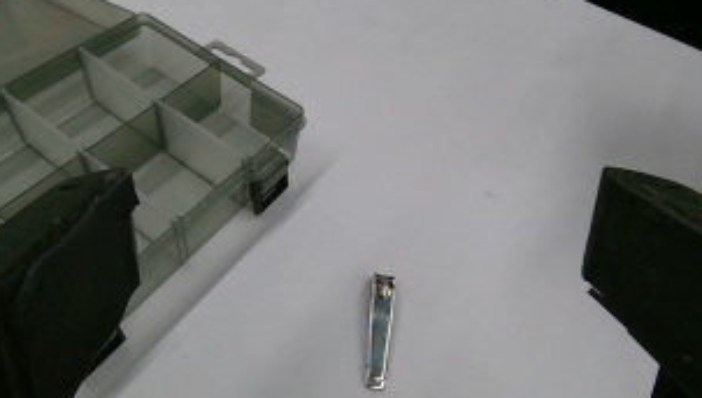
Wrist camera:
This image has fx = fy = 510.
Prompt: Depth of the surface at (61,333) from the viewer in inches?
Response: ~2.7 inches

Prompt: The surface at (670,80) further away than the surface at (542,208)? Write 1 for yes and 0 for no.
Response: 1

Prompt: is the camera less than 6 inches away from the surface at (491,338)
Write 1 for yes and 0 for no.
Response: 0

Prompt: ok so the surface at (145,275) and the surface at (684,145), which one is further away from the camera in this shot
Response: the surface at (684,145)

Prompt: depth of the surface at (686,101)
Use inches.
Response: ~16.6 inches

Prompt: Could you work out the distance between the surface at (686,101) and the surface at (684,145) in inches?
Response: ~2.3 inches

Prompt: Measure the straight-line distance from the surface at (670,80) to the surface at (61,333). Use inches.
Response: ~19.5 inches

